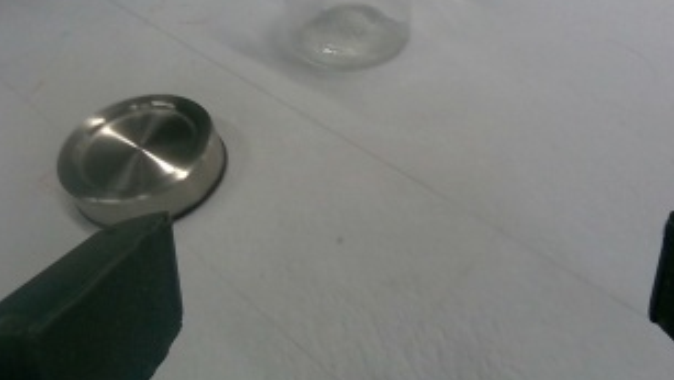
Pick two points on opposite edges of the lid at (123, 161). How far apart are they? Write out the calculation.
Physical size ≈ 7.2 cm
Edges: (59, 171), (222, 146)
Size in the image = √((222 - 59)² + (171 - 146)²) = 165 px
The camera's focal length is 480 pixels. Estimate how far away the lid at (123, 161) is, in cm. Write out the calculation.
Depth = focal length · physical size / size in the image = 480 · 7.2 / 165 = 20.9 cm
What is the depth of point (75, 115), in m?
0.265
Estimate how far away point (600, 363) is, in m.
0.171
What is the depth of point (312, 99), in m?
0.267
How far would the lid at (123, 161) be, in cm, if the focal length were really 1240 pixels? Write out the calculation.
Depth = focal length · physical size / size in the image = 1240 · 7.2 / 165 = 54.1 cm
